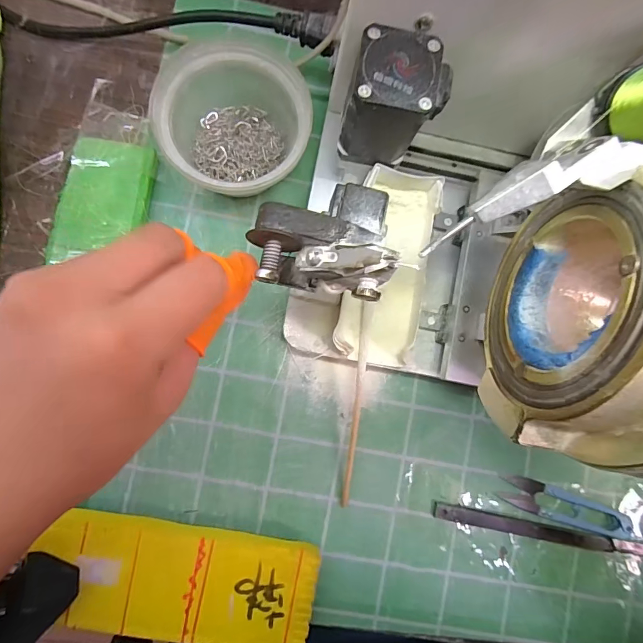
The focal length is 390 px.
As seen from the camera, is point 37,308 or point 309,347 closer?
point 37,308

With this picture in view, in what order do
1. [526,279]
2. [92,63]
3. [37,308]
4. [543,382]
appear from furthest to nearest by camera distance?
1. [92,63]
2. [526,279]
3. [543,382]
4. [37,308]

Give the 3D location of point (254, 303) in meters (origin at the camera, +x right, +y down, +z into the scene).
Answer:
(-0.051, -0.013, 0.287)

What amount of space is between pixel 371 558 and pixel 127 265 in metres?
0.26

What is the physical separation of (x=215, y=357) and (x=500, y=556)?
0.26 m

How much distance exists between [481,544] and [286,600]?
0.490 ft

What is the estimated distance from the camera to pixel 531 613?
293 mm

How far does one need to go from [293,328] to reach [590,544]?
10.71 inches

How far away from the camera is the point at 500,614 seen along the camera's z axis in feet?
0.95

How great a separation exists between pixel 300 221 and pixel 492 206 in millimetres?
71

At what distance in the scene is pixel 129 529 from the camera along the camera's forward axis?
24.2 cm

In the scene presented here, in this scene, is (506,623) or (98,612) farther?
(506,623)

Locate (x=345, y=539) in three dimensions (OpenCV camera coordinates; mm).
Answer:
(17, 159, 282)

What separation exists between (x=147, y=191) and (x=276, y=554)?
26.8 cm

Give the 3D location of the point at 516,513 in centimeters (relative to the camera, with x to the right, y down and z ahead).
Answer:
(14.6, 14.5, 29.9)

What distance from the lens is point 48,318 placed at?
0.383 ft

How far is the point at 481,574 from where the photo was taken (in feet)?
0.96

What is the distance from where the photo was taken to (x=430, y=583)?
0.29m

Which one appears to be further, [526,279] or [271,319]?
[271,319]

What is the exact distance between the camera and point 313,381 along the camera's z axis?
0.29 m

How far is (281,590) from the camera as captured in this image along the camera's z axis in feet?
0.83

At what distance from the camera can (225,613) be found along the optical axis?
0.803 feet

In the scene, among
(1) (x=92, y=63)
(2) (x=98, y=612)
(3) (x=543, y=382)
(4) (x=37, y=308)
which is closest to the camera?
(4) (x=37, y=308)
